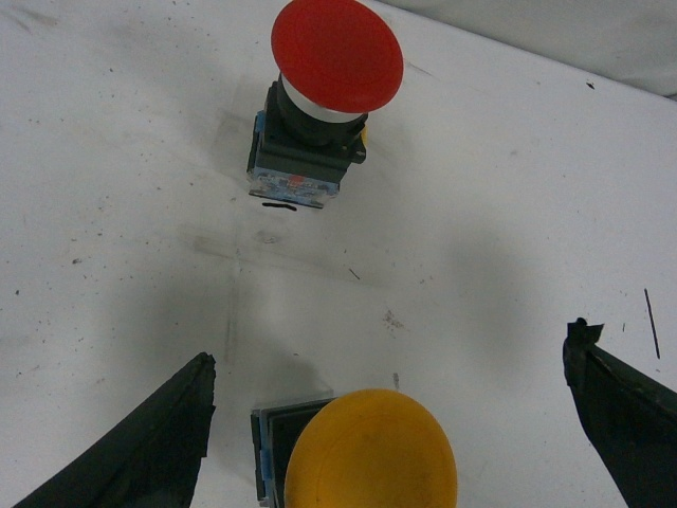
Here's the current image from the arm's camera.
(1) What's the camera-distance offset of pixel <198, 82> beyond pixel <316, 474> (m)? No need to be exact. Answer in a sentence.
Solution: The front-to-back separation from pixel <316, 474> back to pixel <198, 82> is 0.10 m.
(2) Which sits in front relative to the camera, pixel <51, 425> or pixel <619, 482>? Answer in a sentence.
Solution: Between pixel <619, 482> and pixel <51, 425>, the nearer to the camera turns out to be pixel <619, 482>.
(3) Which one's further back, pixel <660, 53> or pixel <111, 207>? Answer in a sentence.
Solution: In this photo, of pixel <660, 53> and pixel <111, 207>, the more distant one is pixel <660, 53>.
(4) Say the depth of pixel <62, 454>. Measure in m. No need to be exact. Answer in a sentence.
Solution: The image puts pixel <62, 454> at a depth of 0.13 m.
(5) need distance pixel <51, 425> to pixel <660, 53>
Measure in m. No need to be exact. Answer in a sentence.
Solution: Pixel <51, 425> and pixel <660, 53> are 0.36 m apart.
